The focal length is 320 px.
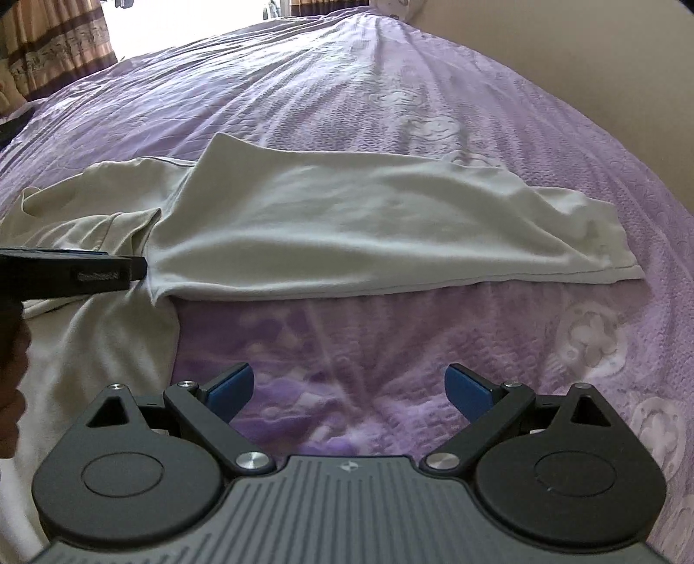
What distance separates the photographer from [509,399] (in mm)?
80

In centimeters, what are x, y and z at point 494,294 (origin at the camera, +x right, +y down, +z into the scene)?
(9.5, 0.1, 20.4)

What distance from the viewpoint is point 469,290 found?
20.6cm

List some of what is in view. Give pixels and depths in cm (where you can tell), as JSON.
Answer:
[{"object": "beige wall", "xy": [586, 52]}, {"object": "bedspread", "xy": [433, 108], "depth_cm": 35.8}]

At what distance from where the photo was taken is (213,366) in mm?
174

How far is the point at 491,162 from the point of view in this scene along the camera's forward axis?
28.6 centimetres

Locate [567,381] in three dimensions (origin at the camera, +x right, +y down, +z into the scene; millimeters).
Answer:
(133, 55, 163)

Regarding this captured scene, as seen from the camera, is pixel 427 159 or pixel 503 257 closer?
pixel 503 257

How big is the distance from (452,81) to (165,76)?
677 mm

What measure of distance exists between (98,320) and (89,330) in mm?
11

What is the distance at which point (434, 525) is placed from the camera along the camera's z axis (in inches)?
1.60

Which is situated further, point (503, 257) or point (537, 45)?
point (537, 45)

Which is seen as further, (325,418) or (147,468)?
(325,418)

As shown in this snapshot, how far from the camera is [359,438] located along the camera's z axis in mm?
150

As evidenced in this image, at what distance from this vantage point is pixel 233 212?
0.243m

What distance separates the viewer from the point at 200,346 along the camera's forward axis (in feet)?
0.591

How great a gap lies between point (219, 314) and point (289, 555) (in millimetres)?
176

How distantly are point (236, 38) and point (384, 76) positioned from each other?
76.1 cm
